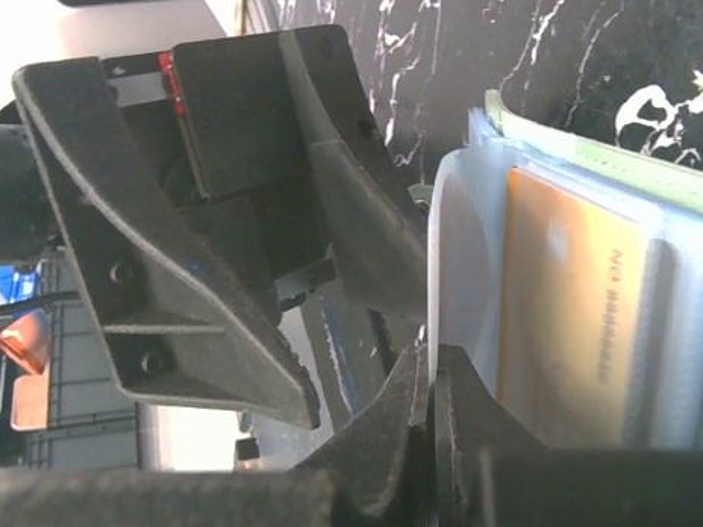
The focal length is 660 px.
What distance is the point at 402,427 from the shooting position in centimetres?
9.7

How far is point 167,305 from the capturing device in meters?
0.202

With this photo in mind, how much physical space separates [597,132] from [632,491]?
0.553 ft

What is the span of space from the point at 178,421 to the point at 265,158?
98.43 inches

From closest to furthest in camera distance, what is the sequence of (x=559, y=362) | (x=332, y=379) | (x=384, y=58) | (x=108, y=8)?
(x=559, y=362), (x=108, y=8), (x=384, y=58), (x=332, y=379)

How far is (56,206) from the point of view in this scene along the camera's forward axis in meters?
0.196

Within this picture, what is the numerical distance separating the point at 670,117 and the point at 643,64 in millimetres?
18

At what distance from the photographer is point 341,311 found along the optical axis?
0.468 meters

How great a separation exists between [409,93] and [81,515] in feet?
0.997

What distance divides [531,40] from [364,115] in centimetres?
6.2

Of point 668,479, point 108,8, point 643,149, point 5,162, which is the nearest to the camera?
point 668,479

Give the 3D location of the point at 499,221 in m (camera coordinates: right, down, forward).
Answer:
(0.036, -0.010, 0.157)

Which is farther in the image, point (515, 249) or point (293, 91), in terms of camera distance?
point (293, 91)

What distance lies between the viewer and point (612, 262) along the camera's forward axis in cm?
12.5

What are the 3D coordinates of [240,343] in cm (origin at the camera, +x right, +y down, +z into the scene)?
(-2.8, 2.0, 17.4)

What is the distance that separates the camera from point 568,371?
0.460ft

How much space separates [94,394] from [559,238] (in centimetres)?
272.2

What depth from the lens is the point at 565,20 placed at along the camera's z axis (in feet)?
0.647

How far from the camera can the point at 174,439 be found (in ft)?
8.226

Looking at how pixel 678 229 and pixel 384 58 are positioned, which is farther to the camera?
pixel 384 58

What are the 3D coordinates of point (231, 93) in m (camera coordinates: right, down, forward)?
(-0.039, -0.056, 0.224)

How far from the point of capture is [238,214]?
0.229 m

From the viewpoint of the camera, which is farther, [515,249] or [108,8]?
[108,8]
